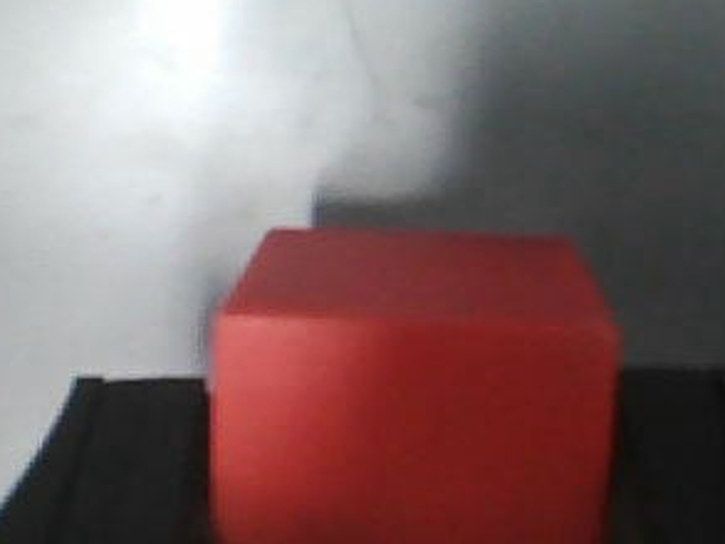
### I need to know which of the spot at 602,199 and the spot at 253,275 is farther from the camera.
the spot at 602,199

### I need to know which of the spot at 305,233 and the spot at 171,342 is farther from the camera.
the spot at 171,342

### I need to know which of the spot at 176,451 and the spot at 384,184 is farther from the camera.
the spot at 384,184

